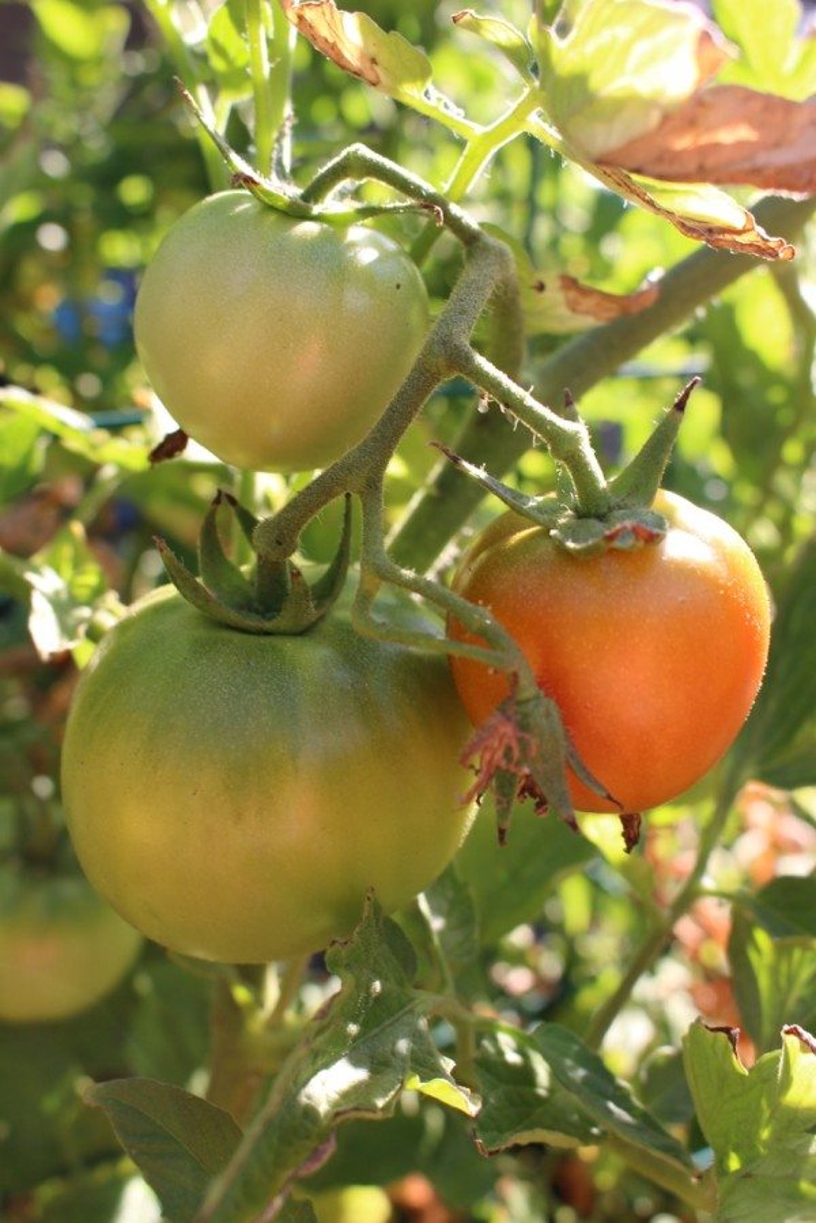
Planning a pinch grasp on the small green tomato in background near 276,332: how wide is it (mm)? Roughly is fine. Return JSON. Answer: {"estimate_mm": 48}
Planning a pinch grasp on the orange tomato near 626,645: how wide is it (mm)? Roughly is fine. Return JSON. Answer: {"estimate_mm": 53}
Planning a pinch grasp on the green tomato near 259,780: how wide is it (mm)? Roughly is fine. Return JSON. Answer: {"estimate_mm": 71}
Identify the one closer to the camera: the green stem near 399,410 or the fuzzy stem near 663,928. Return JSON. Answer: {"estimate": "green stem"}
